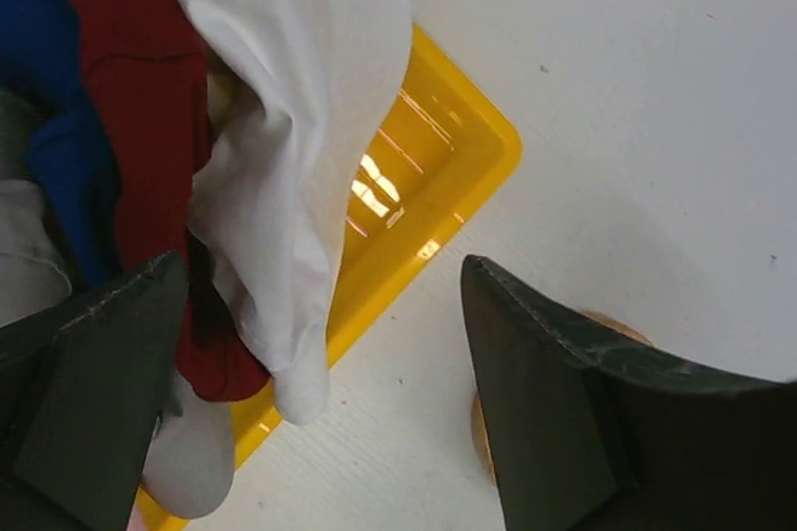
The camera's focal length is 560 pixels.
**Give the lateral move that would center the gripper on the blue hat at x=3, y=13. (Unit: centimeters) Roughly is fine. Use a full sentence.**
In the left-right direction, the blue hat at x=3, y=13 is displaced from the claw by 14 cm to the left.

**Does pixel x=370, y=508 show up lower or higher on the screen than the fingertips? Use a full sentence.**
Pixel x=370, y=508 is lower in the picture.

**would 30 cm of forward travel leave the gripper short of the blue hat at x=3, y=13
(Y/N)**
N

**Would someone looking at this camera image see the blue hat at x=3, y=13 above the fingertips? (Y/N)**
Y.

